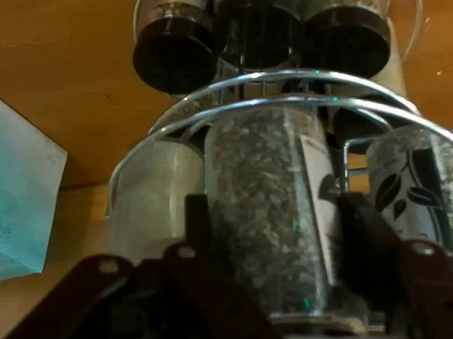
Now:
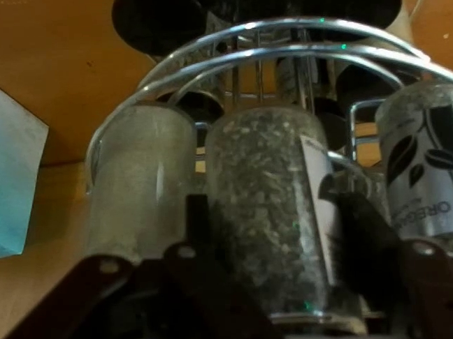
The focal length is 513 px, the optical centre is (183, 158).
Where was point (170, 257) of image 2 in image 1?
on the gripper
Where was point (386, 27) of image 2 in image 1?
[376, 73]
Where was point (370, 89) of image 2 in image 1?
[362, 128]
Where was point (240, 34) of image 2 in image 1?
[247, 81]
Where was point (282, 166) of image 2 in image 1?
moved
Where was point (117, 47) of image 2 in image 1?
[134, 81]
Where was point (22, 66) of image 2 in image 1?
[46, 97]
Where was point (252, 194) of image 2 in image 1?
moved
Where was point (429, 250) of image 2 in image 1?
on the gripper
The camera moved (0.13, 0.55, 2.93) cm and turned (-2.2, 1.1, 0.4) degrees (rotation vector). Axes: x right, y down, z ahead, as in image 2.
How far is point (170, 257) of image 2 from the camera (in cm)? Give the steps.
Same point in image 1: it moves with the camera, so can't triangulate
Estimated depth ~ 12.4 cm
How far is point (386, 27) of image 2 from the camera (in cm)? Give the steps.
Same point in image 1: (376, 73)
Lens distortion: small
With the camera's turn undone = (376, 73) rotated by (2.2, -1.1, -0.4) degrees = (366, 52)
Disparity in y = 52 - 27 = 25 px
Pixels from centre = 52 - 158 = -106 px
Depth = (focal length * move down - pixels from centre * move ahead) / disparity = (513 * 0.55 - (-106) * 2.93) / 25 = (282.15 - (-310.58)) / 25 = 592.73 / 25 = 23.7 cm
